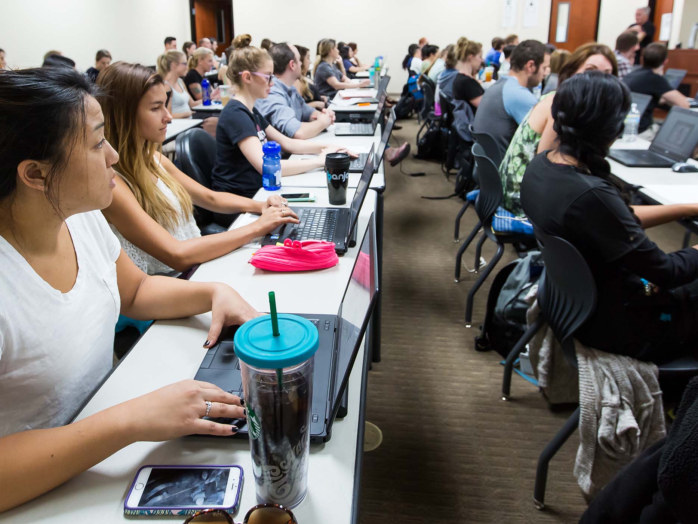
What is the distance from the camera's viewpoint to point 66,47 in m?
7.08

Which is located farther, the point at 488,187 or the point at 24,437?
the point at 488,187

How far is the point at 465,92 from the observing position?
485cm

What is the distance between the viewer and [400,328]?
282cm

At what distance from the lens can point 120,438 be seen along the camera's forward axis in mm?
801

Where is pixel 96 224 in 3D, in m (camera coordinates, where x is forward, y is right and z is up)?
(1.20, -0.54, 0.08)

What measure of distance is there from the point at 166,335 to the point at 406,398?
4.22 ft

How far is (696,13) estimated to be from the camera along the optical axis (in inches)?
384

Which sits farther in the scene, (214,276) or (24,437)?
(214,276)

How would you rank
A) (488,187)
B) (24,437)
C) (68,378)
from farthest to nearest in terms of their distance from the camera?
(488,187) > (68,378) > (24,437)

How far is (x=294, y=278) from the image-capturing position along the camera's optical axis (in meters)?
1.48

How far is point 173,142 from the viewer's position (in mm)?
4476

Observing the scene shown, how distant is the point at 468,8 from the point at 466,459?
10.7m

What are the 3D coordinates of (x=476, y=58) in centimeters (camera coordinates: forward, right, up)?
(562, 123, 196)

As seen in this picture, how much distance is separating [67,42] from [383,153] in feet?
20.7

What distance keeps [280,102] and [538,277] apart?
222cm

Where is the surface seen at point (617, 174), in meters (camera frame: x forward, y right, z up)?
(2.72, 1.23, 0.40)

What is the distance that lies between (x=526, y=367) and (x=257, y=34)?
10.8 meters

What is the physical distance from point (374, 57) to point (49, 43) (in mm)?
6558

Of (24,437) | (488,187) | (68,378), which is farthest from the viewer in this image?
(488,187)

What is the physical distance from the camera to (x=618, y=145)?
10.9 ft

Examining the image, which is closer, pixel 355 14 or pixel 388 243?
pixel 388 243

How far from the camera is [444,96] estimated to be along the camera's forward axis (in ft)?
17.9
